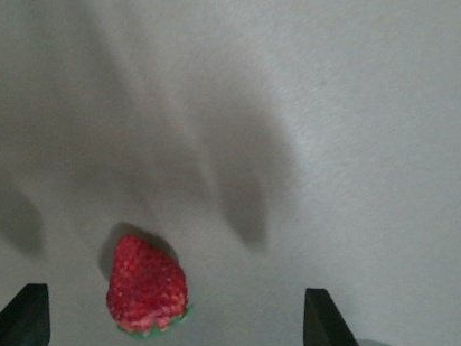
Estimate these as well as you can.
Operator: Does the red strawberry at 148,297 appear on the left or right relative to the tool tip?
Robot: left
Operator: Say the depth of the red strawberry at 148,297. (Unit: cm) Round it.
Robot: around 16 cm
